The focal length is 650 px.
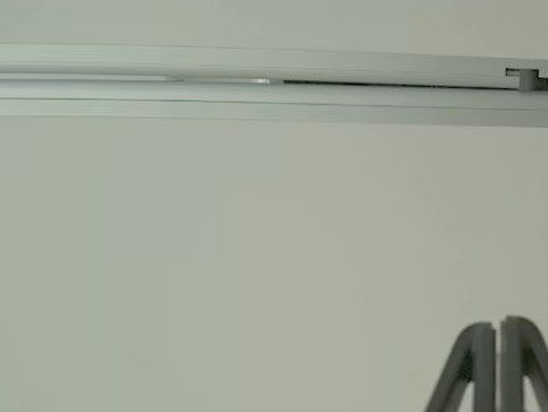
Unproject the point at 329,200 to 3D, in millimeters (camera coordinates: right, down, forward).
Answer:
(61, -6, 761)

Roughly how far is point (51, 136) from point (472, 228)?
1.550ft

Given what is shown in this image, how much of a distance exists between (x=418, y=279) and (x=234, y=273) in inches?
8.77

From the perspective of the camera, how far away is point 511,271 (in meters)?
0.722

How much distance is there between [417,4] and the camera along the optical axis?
2.139 ft

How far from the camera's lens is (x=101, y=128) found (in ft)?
2.659

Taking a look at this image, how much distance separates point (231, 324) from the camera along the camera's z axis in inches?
34.23

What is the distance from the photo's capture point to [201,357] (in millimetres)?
904

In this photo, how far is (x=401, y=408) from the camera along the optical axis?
2.774 feet

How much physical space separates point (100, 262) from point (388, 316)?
0.351m

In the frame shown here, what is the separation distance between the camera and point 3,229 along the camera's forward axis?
2.962ft

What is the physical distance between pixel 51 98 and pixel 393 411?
1.768 feet

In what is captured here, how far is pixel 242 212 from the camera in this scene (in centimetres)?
80.0

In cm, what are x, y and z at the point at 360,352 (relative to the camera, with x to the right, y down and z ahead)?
(10.4, 18.6, 83.0)

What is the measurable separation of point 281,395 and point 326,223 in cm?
27.1

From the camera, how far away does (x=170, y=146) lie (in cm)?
79.5

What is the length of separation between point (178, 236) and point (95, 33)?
229 millimetres

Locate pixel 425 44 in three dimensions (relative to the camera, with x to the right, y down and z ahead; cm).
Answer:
(14.9, -16.5, 66.5)
